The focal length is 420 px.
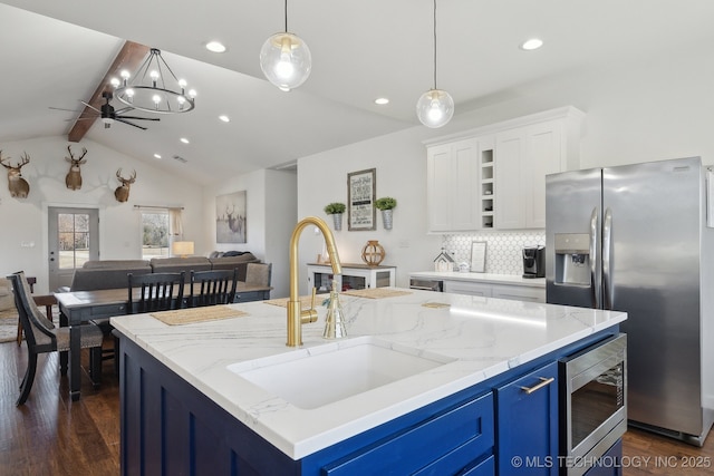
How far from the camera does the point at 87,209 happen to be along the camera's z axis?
9352 millimetres

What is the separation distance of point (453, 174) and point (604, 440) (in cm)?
306

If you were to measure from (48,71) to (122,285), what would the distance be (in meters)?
2.93

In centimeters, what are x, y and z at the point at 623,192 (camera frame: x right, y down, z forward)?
(174, -30, 275)

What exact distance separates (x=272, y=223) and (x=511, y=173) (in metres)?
5.40

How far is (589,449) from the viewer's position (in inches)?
59.4

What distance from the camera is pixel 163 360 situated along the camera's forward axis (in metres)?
1.23

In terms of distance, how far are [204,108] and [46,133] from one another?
4.47 m

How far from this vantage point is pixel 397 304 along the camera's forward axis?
2.11 m

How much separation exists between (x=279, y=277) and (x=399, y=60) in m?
5.69

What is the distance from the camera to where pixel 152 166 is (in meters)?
10.2

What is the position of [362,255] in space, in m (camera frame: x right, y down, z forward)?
(0.07, 0.24, 5.75)

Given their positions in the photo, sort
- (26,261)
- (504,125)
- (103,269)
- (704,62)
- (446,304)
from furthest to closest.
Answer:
(26,261) > (103,269) > (504,125) > (704,62) > (446,304)

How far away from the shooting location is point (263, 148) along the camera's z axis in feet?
23.8

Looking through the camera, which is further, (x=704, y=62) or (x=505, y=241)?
(x=505, y=241)

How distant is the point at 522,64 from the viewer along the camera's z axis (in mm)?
3301

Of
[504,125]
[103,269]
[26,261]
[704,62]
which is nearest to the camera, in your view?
[704,62]

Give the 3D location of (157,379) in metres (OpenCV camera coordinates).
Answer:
(-0.63, 0.45, 1.34)

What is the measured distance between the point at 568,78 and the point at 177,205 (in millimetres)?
9269

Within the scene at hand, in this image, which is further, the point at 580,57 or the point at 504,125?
the point at 504,125

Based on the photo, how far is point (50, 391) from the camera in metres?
3.44

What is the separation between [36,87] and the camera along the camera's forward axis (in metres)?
5.68

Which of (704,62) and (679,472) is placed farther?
(704,62)
